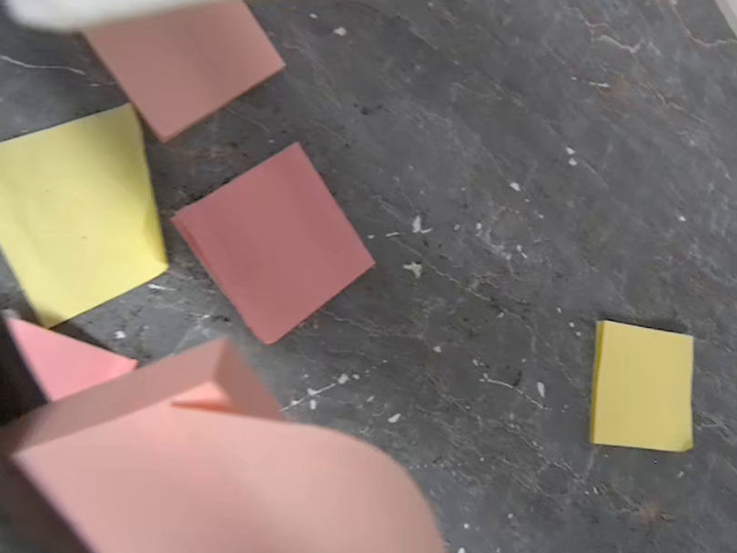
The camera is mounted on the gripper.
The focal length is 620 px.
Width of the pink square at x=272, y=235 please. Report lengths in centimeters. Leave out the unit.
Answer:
7.3
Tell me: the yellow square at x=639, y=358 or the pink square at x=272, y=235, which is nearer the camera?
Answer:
pink square
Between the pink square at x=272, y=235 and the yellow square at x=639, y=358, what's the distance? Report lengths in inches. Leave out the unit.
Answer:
10.0
